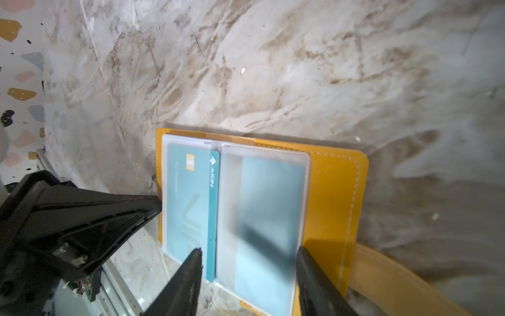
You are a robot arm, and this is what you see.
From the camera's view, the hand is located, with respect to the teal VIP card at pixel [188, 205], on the right.
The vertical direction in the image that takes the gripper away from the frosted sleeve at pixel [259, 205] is down.
